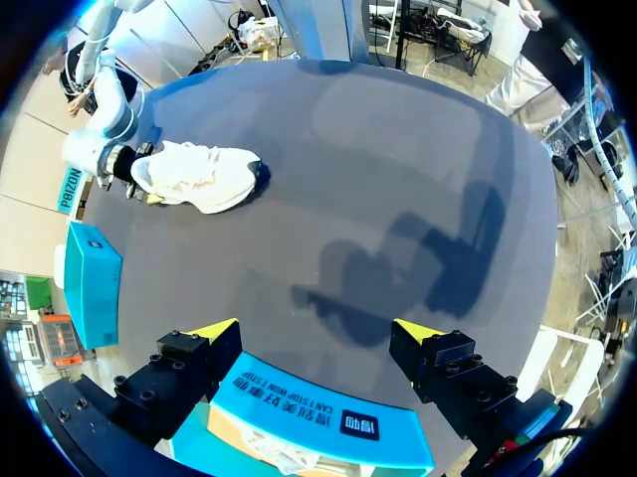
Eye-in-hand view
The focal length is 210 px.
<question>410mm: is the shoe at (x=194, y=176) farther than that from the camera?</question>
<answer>no</answer>
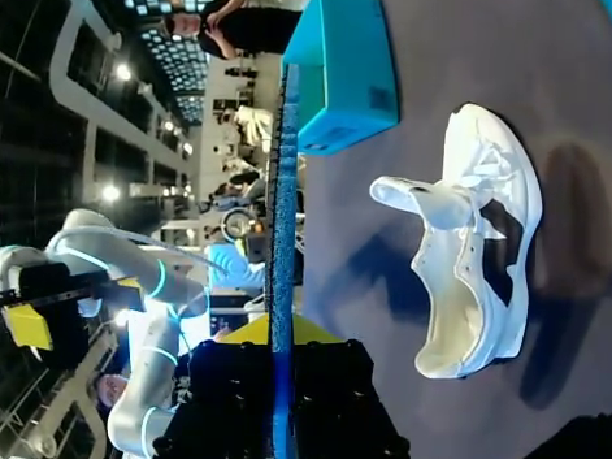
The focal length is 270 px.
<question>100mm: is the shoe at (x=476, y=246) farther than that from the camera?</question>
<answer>yes</answer>
